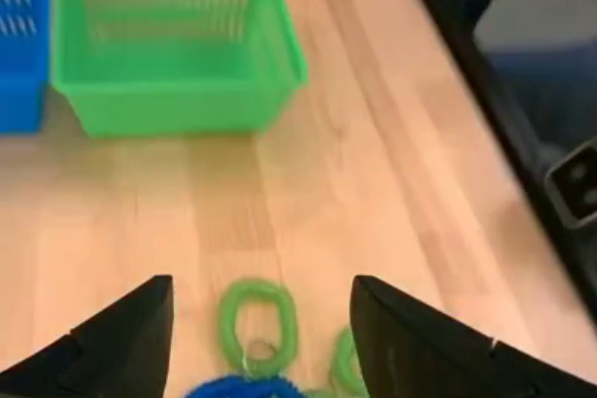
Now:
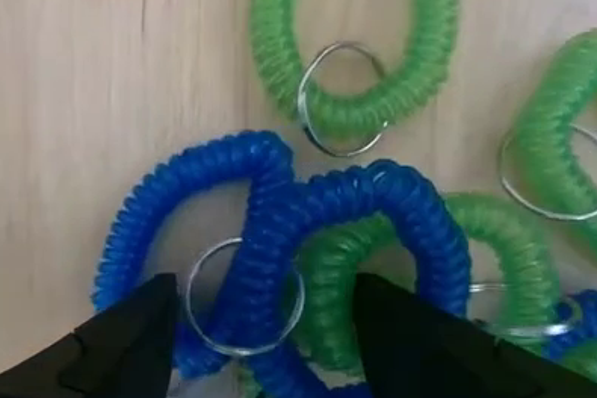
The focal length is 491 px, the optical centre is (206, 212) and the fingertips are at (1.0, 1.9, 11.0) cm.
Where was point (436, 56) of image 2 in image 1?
[293, 342]
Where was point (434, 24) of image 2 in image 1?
[290, 332]
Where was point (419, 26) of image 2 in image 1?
[284, 332]
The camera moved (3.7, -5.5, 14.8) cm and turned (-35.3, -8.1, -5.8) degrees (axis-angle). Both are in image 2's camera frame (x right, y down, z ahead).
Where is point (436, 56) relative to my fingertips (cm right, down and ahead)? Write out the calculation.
Match in image 1: (293, 342)
Lens distortion: small
Without the rotation = (293, 342) rotated by (35.3, 8.1, 5.8) degrees = (374, 41)
Parallax in x = 374 - 436 = -62 px
Pixels from centre = 374 - 206 = 168 px
Depth = (focal length · move right - pixels from centre · move ahead) / parallax = (491 · 3.7 - 168 · 14.8) / (-62) = (1816.7 - 2486.4) / (-62) = -669.7 / (-62) = 10.8 cm
Right of the camera = (x - centre x) · depth / focal length = (436 - 206) · 10.8 / 491 = 5.1 cm
Down from the camera = (y - centre y) · depth / focal length = (56 - 212) · 10.8 / 491 = -3.4 cm
Offset = (right, down, depth) - fingertips = (5.1, -3.4, 10.8) - (1.0, 1.9, 11.0) = (4.1, -5.3, -0.2) cm
Is that point where the fingertips would close? no
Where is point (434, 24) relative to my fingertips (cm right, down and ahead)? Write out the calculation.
Match in image 1: (290, 332)
Lens distortion: small
Without the rotation = (290, 332) rotated by (35.3, 8.1, 5.8) degrees = (373, 30)
Parallax in x = 373 - 434 = -61 px
Pixels from centre = 373 - 206 = 167 px
Depth = (focal length · move right - pixels from centre · move ahead) / parallax = (491 · 3.7 - 167 · 14.8) / (-61) = (1816.7 - 2471.6) / (-61) = -654.9 / (-61) = 10.7 cm
Right of the camera = (x - centre x) · depth / focal length = (434 - 206) · 10.7 / 491 = 5.0 cm
Down from the camera = (y - centre y) · depth / focal length = (24 - 212) · 10.7 / 491 = -4.1 cm
Offset = (right, down, depth) - fingertips = (5.0, -4.1, 10.7) - (1.0, 1.9, 11.0) = (4.0, -6.0, -0.3) cm
Is that point where the fingertips would close? no
